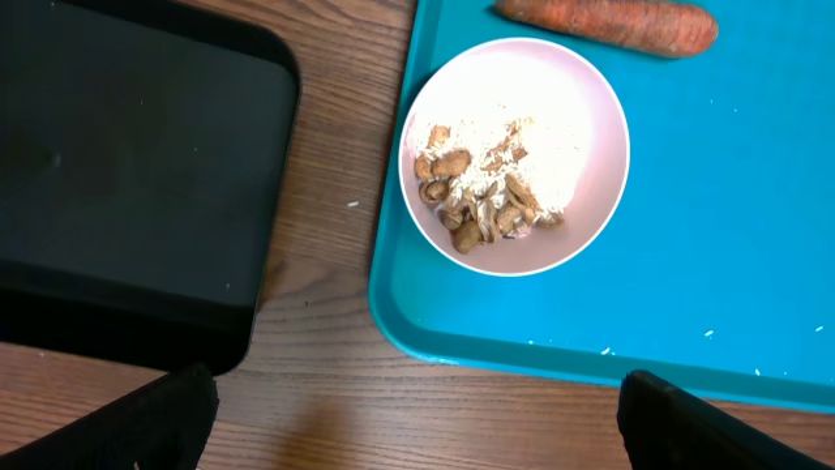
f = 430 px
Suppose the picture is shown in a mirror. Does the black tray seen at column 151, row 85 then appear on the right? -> yes
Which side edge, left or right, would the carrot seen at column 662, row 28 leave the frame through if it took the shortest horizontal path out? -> right
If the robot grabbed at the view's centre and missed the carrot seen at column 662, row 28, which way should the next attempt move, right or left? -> right
